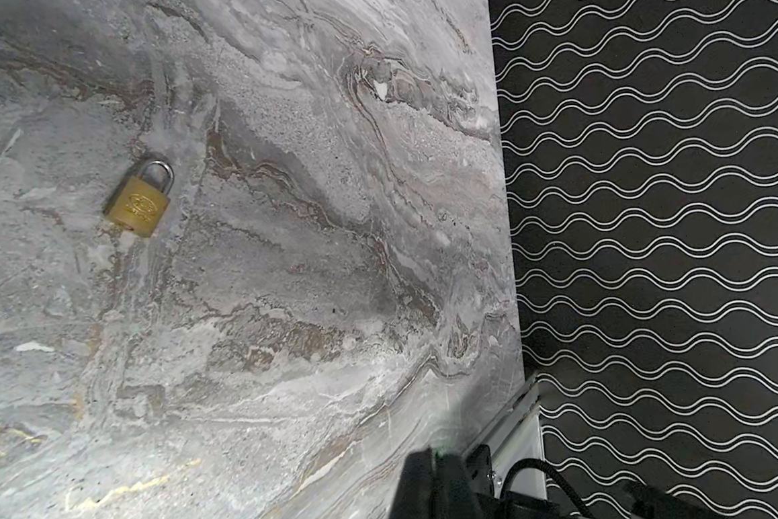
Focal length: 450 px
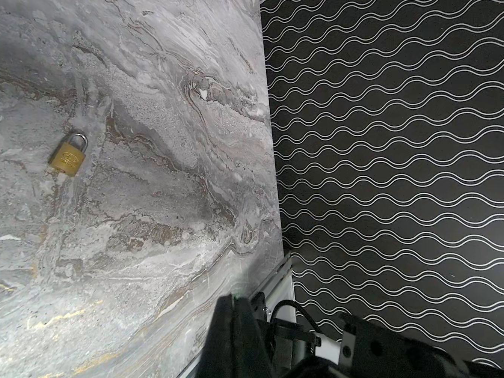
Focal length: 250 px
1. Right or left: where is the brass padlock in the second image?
left
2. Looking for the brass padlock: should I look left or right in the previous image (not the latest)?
left
